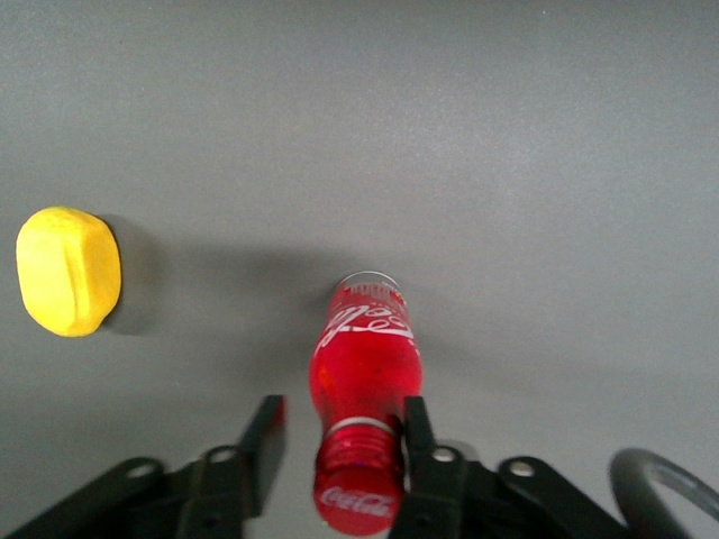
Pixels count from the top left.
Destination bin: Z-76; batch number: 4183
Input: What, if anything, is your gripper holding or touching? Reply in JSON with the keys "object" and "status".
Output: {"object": "red Coca-Cola bottle", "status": "between the fingers, at least very close to the right one; a firm grip can't be confirmed"}
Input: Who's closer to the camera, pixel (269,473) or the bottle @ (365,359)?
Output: pixel (269,473)
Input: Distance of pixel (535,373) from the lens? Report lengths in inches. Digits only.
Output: 12.0
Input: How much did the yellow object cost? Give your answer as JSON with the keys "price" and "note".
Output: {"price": null, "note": "I can't tell the price from a photo"}
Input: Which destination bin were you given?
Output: The destination bin is Z-76.
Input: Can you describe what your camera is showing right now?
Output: A red Coca-Cola bottle lies between two black gripper fingers on a plain grey surface, with a rounded yellow object off to the left.
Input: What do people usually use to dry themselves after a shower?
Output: A towel
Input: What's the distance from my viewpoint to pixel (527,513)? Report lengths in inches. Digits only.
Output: 3.5
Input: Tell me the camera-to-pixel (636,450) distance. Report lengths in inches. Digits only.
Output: 12.4
